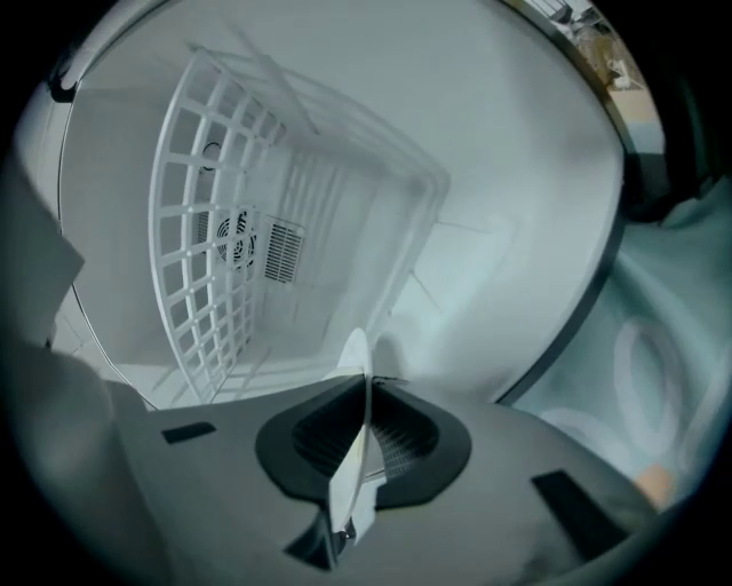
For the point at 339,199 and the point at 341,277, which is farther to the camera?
the point at 341,277

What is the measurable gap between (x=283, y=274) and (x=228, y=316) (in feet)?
0.329

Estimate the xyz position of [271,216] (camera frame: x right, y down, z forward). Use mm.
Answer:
(-133, -103, 214)

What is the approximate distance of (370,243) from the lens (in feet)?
0.763

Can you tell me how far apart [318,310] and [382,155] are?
0.777 feet

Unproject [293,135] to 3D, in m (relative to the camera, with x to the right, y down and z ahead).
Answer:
(-0.086, -0.183, 0.154)

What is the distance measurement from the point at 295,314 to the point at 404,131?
0.282 metres

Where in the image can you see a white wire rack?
[219,253]

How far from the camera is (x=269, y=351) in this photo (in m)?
0.274

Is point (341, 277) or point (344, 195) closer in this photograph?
point (344, 195)

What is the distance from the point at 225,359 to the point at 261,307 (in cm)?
10.5

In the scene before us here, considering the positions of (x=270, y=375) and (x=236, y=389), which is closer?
(x=236, y=389)

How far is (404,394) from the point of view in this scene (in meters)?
0.077

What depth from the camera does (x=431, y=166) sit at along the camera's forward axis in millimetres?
140

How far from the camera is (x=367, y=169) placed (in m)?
0.193

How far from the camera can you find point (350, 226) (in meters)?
0.223

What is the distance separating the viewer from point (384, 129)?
0.112 metres

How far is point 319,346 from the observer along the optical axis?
30.5cm
